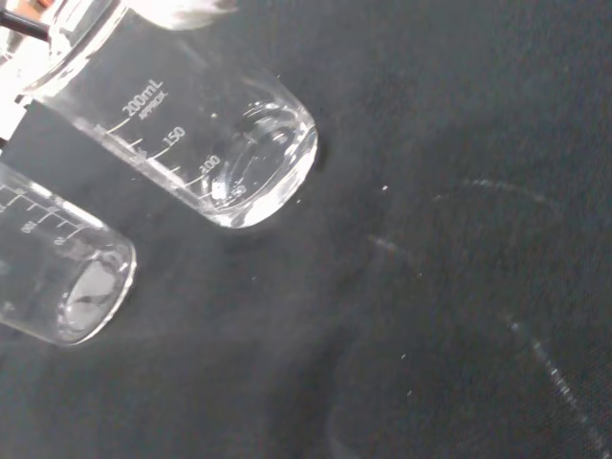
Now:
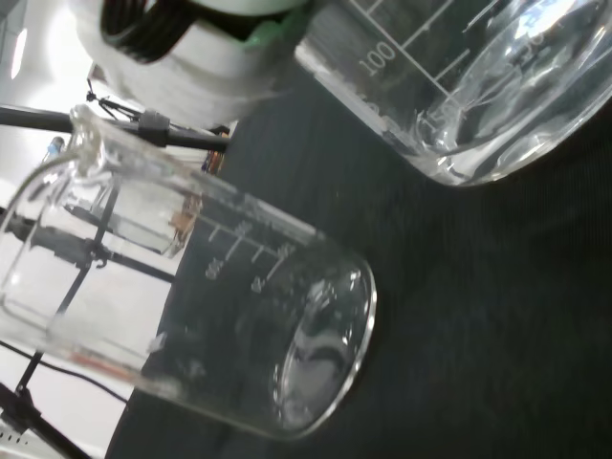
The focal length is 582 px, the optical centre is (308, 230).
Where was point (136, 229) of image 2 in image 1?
out of view
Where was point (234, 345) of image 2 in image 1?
[35, 284]
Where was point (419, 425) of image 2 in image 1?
[132, 351]
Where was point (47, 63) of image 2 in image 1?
out of view
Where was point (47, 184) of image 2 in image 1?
out of view
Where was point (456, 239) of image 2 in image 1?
[182, 251]
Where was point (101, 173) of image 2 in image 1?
out of view
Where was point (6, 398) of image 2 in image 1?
out of view
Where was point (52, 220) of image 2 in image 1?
out of view
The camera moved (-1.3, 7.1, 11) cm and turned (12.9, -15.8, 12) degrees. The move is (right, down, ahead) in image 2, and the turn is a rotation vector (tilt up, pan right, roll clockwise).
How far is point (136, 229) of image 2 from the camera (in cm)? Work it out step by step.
In image 1: out of view, so can't triangulate
Depth ~ 15.4 cm
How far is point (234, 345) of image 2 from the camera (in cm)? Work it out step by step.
In image 1: (35, 284)
Lens distortion: small
With the camera's turn undone = (35, 284) rotated by (-12.9, 15.8, -12) degrees = (232, 450)
Shift in y = 450 - 345 = 105 px
Pixels from centre = 450 - 230 = 220 px
Depth = (focal length * move down - pixels from centre * move ahead) / shift = (582 * 7.1 - 220 * 11) / 105 = (4132.2 - 2420) / 105 = 1712.2 / 105 = 16.3 cm
